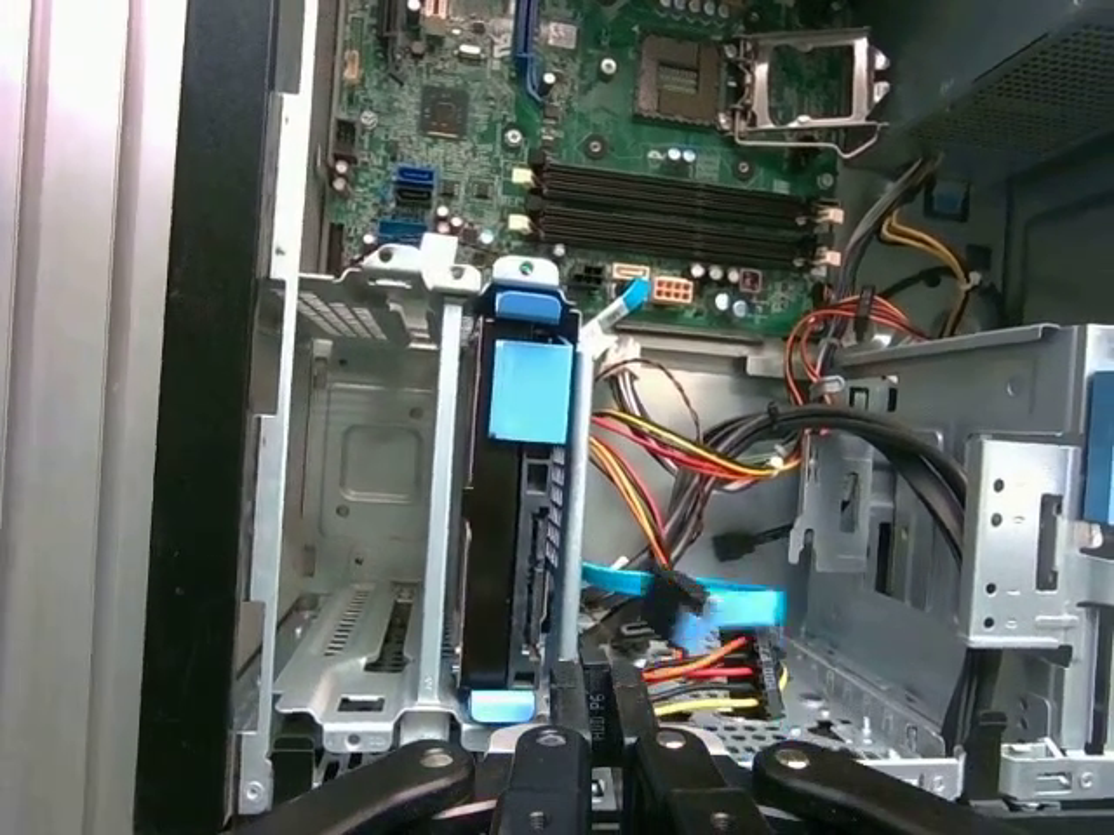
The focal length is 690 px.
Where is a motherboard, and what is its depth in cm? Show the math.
Position in the image: (550, 129)
Endpoints: (329, 146), (837, 171)
Apparent span = sqrt((837 - 329)^2 + (171 - 146)^2) = 509 px
Actual span: about 24.2 cm
Distance = focal length * actual span / apparent span = 690 * 24.2 / 509 = 32.8 cm
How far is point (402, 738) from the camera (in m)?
0.179
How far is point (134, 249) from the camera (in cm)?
30.9
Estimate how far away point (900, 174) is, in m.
0.348
